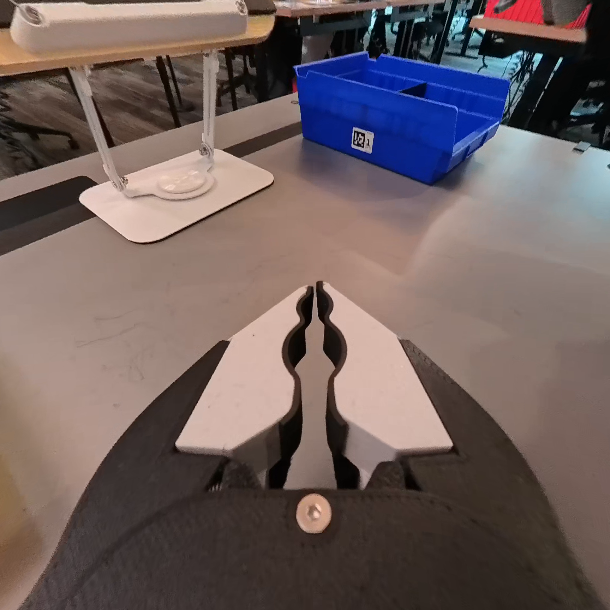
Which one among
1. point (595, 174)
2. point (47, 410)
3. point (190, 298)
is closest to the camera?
point (47, 410)

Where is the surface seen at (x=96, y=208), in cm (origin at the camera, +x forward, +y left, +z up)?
(37.8, 26.3, 12.1)

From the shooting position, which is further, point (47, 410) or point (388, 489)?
point (47, 410)

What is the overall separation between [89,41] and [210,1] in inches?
4.91

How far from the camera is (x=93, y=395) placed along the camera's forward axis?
0.218 m

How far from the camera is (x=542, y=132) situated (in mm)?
2137

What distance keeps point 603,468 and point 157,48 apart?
0.501 metres

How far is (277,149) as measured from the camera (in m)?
0.519

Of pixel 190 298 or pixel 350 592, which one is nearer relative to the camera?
pixel 350 592

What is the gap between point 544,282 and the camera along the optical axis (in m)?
0.301

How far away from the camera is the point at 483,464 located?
0.057 m

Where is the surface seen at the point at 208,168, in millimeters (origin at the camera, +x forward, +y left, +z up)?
(449, 145, 205)

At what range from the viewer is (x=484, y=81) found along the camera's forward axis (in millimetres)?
478

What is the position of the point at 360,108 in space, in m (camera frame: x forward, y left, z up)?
(0.439, -0.085, 0.295)

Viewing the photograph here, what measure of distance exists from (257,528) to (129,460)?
0.111 feet

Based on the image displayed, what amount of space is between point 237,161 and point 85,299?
1.029ft

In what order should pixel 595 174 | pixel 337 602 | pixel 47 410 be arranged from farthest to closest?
pixel 595 174 → pixel 47 410 → pixel 337 602

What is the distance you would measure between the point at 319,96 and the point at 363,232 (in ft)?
0.904

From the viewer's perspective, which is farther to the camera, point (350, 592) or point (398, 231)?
point (398, 231)

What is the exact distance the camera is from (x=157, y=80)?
3.355m

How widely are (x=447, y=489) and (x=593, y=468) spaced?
8.87 inches

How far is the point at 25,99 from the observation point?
9.297ft

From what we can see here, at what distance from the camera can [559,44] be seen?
3.920 feet
